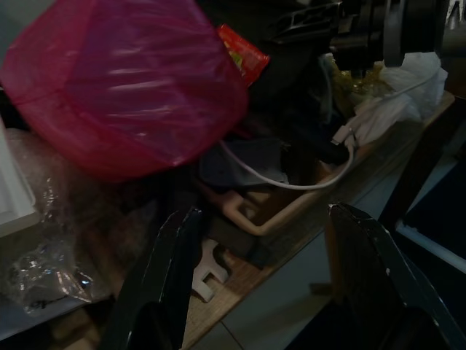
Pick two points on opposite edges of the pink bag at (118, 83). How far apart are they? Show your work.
Physical size ~ 13.8 cm
Edges: (45, 139), (206, 18)
Size in the image = sqrt((206 - 45)**2 + (139 - 18)**2) = 201 px
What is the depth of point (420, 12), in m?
0.213
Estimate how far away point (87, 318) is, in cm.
21.7
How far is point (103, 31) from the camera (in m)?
0.172
